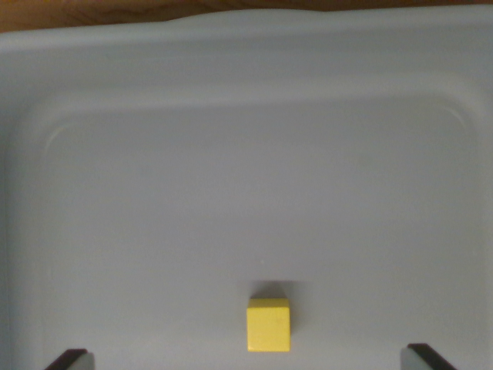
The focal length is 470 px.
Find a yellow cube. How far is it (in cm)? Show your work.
Position in the image: (267, 315)
Endpoints: (267, 299), (269, 351)
Apparent size = √((269 − 267)² + (351 − 299)²) = 52 px
Real size ≈ 5.1 cm
Depth = focal length × real size / apparent size = 470 × 5.1 / 52 = 46.1 cm
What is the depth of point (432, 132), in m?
0.518
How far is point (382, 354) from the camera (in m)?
0.511
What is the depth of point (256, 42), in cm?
45.3
